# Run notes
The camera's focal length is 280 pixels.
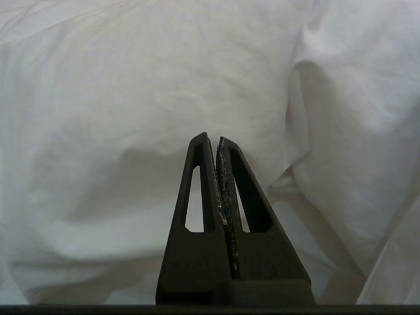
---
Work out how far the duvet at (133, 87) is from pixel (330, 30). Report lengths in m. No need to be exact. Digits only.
0.11
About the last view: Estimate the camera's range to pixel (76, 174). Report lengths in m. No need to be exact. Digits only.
0.17
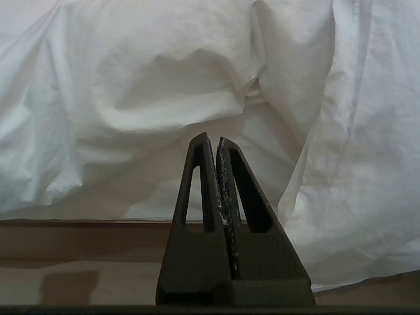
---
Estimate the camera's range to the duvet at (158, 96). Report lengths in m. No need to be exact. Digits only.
0.30
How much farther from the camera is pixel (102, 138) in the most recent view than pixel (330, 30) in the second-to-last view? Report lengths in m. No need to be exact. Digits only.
0.16
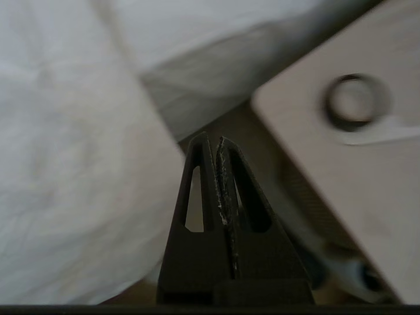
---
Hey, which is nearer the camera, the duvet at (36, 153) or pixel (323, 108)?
duvet at (36, 153)
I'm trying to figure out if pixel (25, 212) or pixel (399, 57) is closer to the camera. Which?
pixel (25, 212)
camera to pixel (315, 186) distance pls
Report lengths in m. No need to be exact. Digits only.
0.30
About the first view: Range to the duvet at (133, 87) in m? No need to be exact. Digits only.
0.16
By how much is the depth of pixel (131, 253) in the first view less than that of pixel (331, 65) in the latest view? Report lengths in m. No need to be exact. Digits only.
0.12
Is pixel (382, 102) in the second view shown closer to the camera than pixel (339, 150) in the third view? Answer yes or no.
yes
